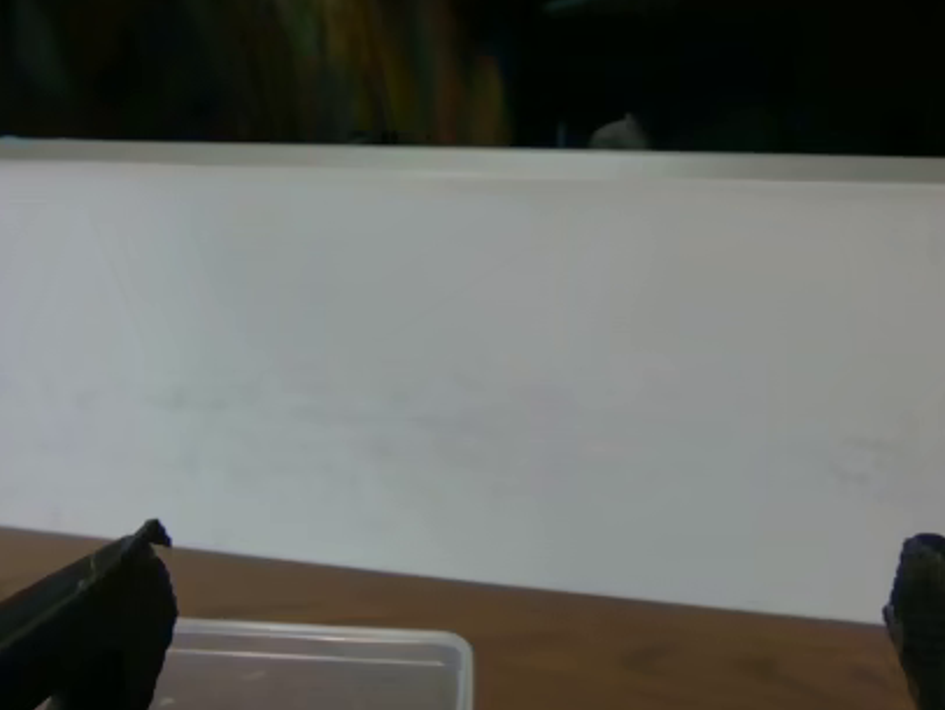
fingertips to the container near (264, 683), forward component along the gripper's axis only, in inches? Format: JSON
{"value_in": 8.6}
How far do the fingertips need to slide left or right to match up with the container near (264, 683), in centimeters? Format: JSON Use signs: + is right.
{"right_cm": -14.3}
